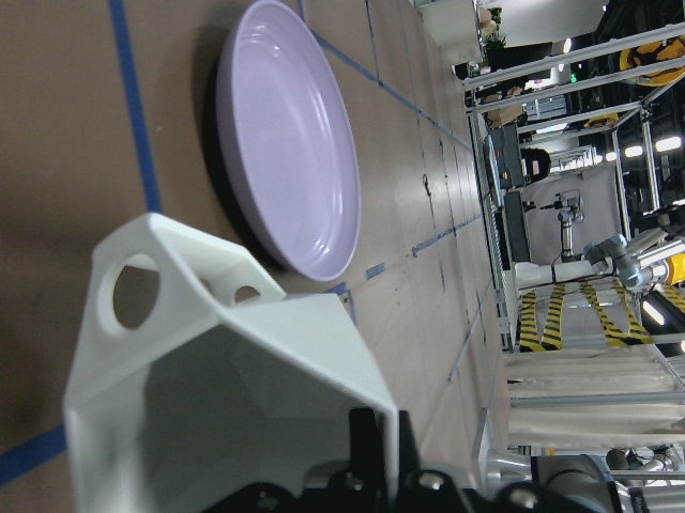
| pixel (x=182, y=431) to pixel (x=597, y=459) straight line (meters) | 1.041 |
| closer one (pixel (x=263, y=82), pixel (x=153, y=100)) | pixel (x=153, y=100) |
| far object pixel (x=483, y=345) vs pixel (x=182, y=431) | pixel (x=483, y=345) |
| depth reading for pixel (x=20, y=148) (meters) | 0.182 |
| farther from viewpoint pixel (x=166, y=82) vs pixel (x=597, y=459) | pixel (x=597, y=459) |
